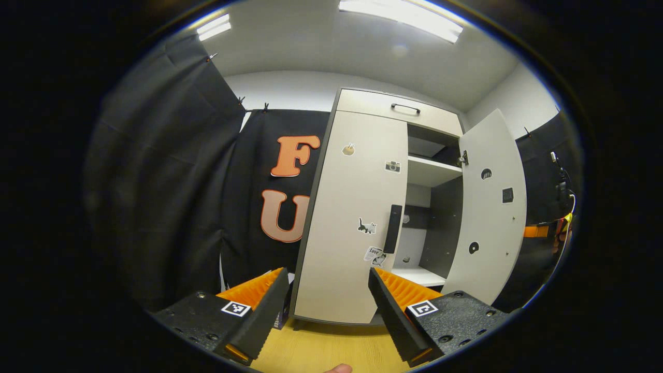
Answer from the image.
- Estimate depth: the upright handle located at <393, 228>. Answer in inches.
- approx. 15.6 inches
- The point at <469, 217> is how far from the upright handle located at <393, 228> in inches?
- approx. 11.5 inches
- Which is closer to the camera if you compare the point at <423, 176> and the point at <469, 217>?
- the point at <469, 217>
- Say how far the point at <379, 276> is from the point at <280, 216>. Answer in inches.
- approx. 36.4 inches
